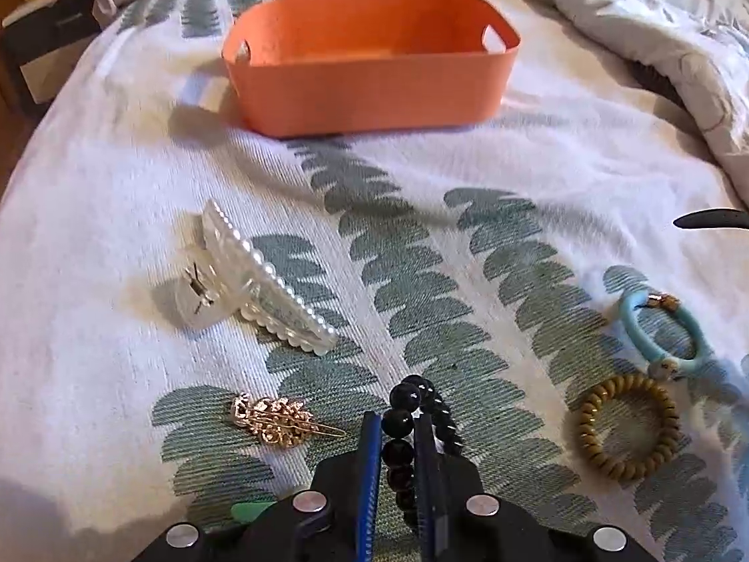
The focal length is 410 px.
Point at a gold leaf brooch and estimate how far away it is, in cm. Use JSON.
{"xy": [274, 418], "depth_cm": 17.3}
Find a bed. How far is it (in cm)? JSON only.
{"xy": [457, 168], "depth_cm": 25.0}
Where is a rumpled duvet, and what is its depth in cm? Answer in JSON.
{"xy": [657, 21], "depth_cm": 34.5}
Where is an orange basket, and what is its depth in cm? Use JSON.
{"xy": [370, 88], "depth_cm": 22.5}
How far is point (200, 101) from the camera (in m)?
0.26
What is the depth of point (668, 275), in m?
0.23
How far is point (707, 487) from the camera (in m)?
0.15
